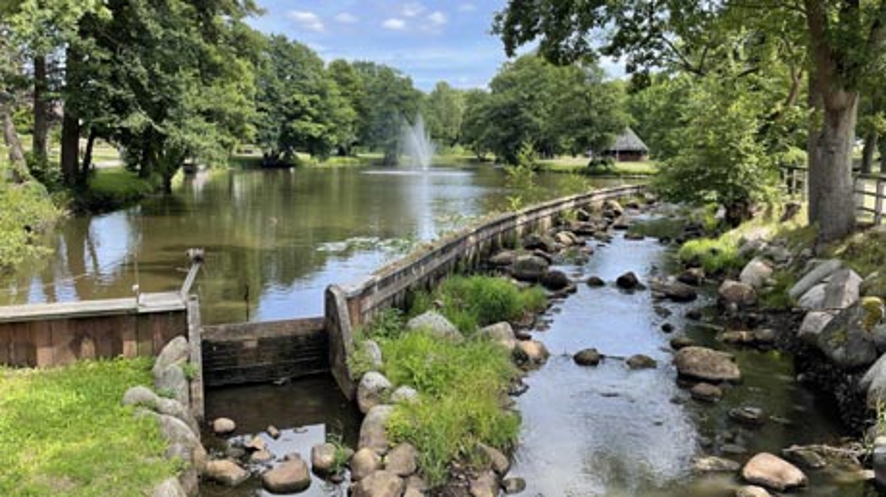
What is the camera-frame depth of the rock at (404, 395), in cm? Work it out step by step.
Edges: (390, 396), (417, 393)
Real span parallel to the image plane ~ 35.2 cm
Apparent span = sqrt((417 - 390)**2 + (396 - 393)**2) = 27 px
Focal length ~ 720 px
Depth = focal length * real span / apparent span = 720 * 35.2 / 27 = 938.7 cm
